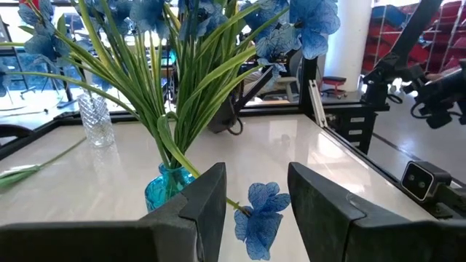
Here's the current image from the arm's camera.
Prompt: The gripper should line up with the blue vase at (169, 184). Does that mean moving down or up in the image?
Response: down

Prompt: Gripper to the right of the blue vase at (169, 184)? (Y/N)
Response: Y

Prompt: Gripper to the right of the blue blossom at (314, 18)? (Y/N)
Response: N

